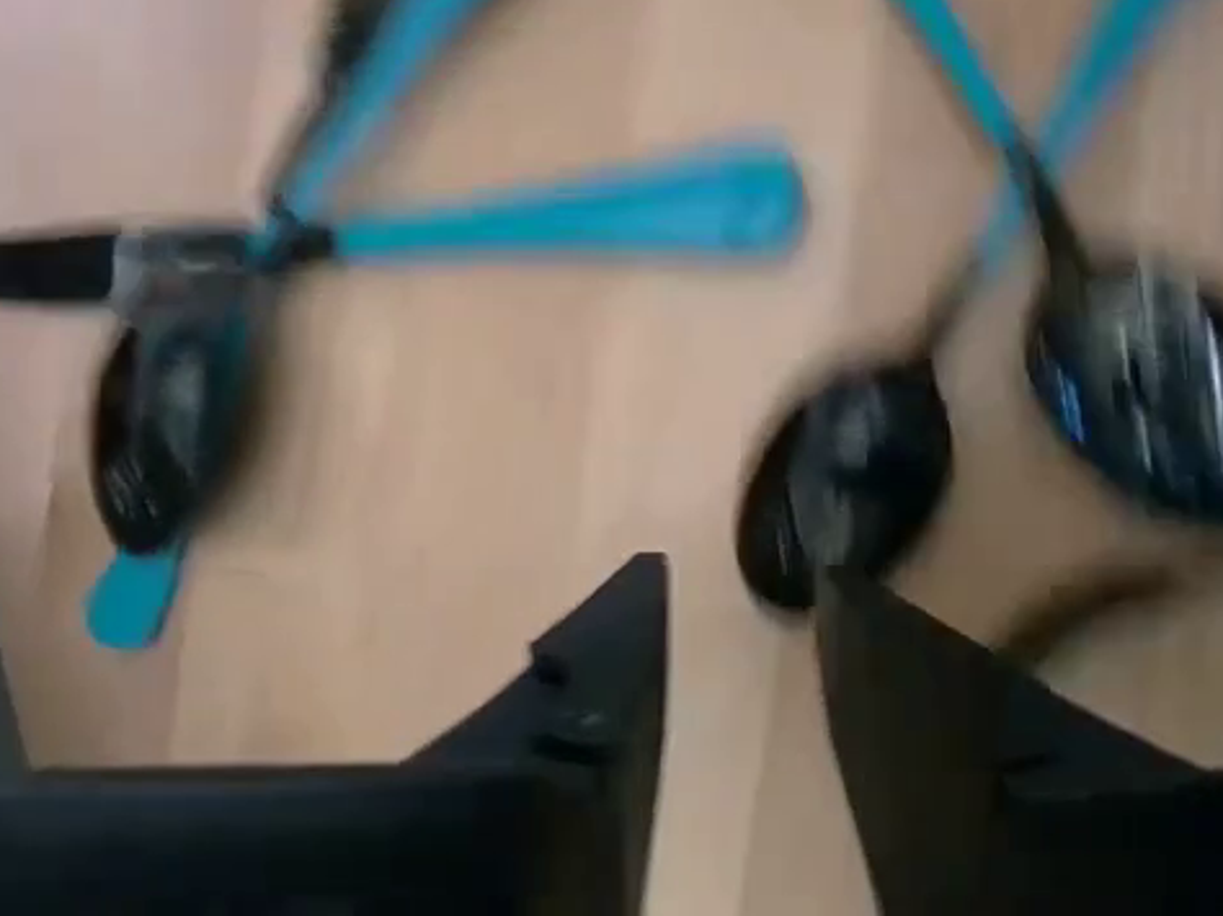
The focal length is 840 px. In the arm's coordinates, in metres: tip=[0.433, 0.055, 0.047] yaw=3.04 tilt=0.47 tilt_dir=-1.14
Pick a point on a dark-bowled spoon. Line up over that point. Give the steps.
Dark-bowled spoon: at (847, 483)
Spot straight below the gripper: (803, 577)
Error right in the image: about 0.009 m
Error up in the image: about 0.017 m
Image right, in the arm's axes = (cos(yaw), sin(yaw)) = (cos(3.04), sin(3.04)) = (-0.995, 0.101)
Image up, in the arm's axes = (-sin(yaw), cos(yaw)) = (-0.101, -0.995)
Move = error right * image right + error up * image up = 0.009 * (-0.995, 0.101) + 0.017 * (-0.101, -0.995) = (-0.011, -0.016) m
Target = tip + move = (0.433, 0.055) + (-0.011, -0.016) = (0.422, 0.039) m
Distance to move = sqrt((-0.011)^2 + (-0.016)^2) = 0.019 m
Lined up before the move (within 0.02 m)? 0.019 < 0.02, so yes
